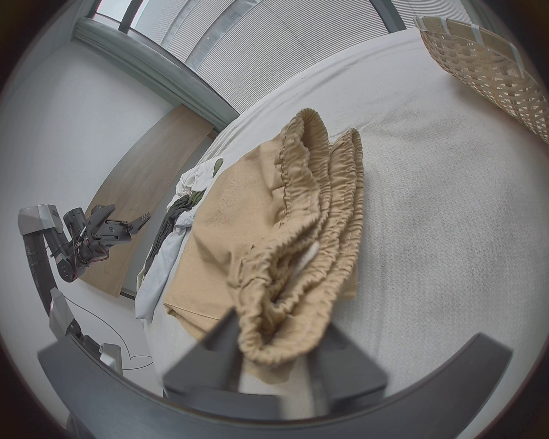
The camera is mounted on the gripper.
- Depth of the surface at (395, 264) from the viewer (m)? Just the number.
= 0.066
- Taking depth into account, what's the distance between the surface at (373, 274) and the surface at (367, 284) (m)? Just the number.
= 0.007
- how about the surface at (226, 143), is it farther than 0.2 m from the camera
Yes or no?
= Yes.
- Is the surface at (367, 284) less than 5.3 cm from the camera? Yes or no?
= No.
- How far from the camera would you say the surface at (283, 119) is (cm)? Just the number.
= 29.2
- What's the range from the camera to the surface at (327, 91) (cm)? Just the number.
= 23.0
